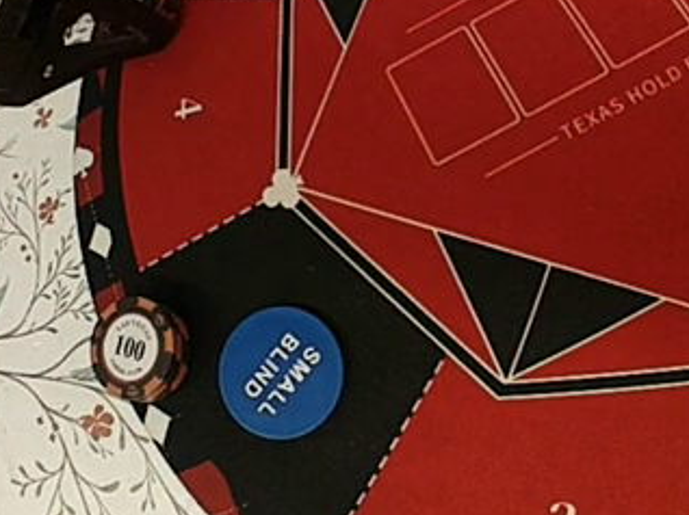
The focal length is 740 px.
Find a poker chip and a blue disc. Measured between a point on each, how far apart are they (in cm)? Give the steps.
Poker chip: at (137, 338), depth ≈ 27.2 cm
Blue disc: at (282, 360), depth ≈ 26.2 cm
Offset across the image ≈ 5.6 cm
Depth offset = 27.2 - 26.2 = 1.0 cm
Straight-line distance = √(offset across the image² + depth offset²) = √(5.6² + 1.0²) = 5.7 cm
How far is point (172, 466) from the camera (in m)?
0.271
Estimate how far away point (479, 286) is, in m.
0.246
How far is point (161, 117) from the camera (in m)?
0.317
